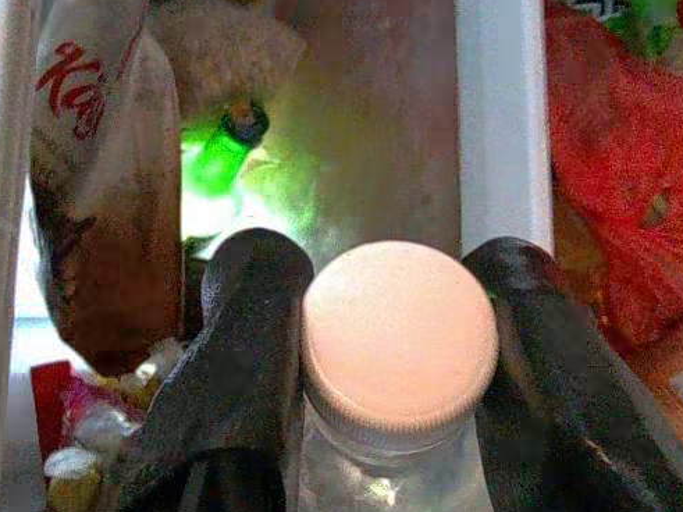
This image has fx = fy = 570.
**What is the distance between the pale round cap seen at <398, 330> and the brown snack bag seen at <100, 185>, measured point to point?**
12.2 inches

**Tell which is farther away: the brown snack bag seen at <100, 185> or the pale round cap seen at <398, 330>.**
The brown snack bag

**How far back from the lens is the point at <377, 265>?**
3.3 inches

